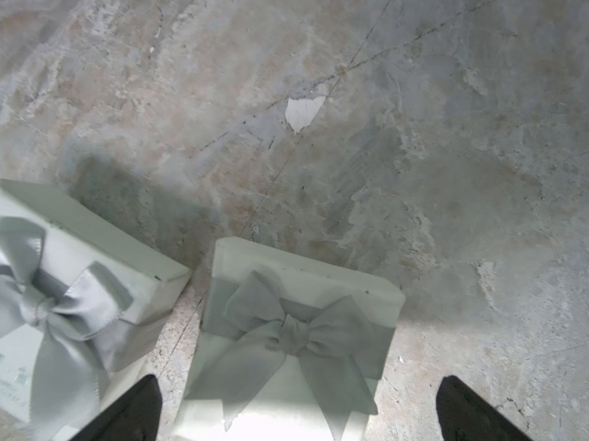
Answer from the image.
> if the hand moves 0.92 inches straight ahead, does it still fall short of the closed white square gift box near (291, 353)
no
